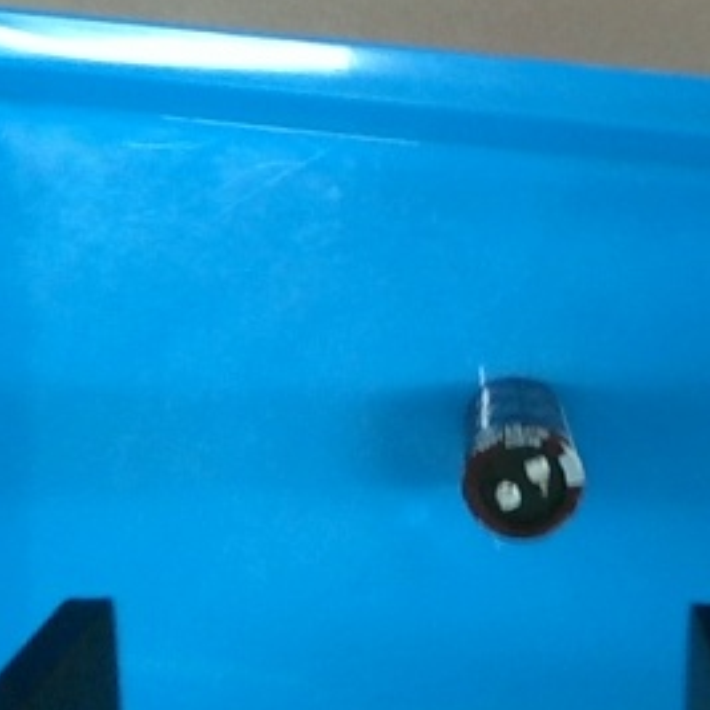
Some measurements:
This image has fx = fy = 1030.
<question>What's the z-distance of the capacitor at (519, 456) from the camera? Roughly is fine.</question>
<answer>It's 251 mm away.</answer>
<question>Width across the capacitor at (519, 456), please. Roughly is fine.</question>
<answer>The capacitor at (519, 456): about 28 mm.</answer>
